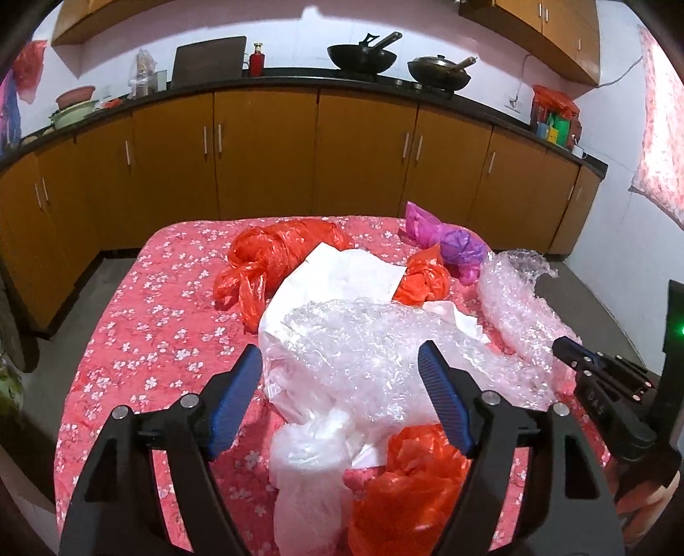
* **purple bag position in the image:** 453,244
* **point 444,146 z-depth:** 0.94 m.
